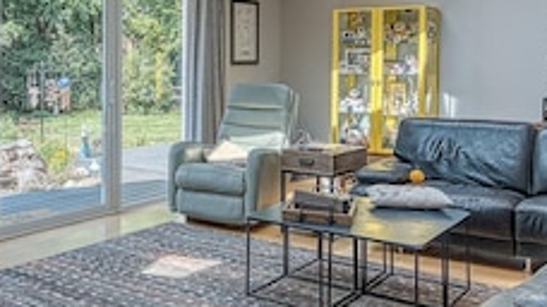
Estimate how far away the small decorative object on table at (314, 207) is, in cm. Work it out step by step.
Edge pixels: (285, 204), (351, 212)
Real size ≈ 32.7 cm
Size in the image = √((351 − 285)² + (212 − 204)²) = 66 px
Focal length ≈ 690 px
Depth = focal length × real size ÷ size in the image = 690 × 32.7 ÷ 66 = 341.9 cm
